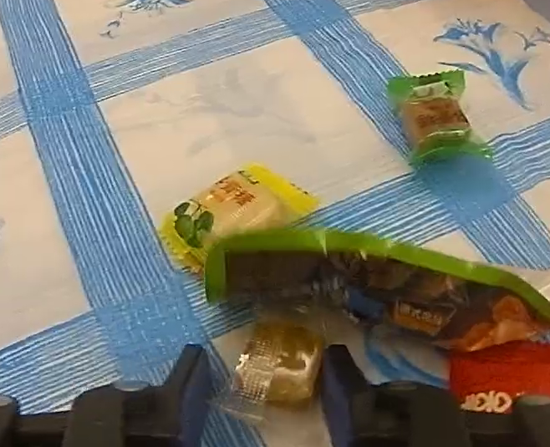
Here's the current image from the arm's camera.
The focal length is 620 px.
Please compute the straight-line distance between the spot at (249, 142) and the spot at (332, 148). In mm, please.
Straight line: 30 mm.
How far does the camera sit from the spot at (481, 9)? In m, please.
That's 0.275 m.
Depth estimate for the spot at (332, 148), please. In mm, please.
Somewhere near 222 mm.
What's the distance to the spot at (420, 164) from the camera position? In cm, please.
It's roughly 21.6 cm from the lens.
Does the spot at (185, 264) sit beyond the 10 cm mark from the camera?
yep
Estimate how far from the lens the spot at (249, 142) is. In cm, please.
Maybe 22.3 cm.
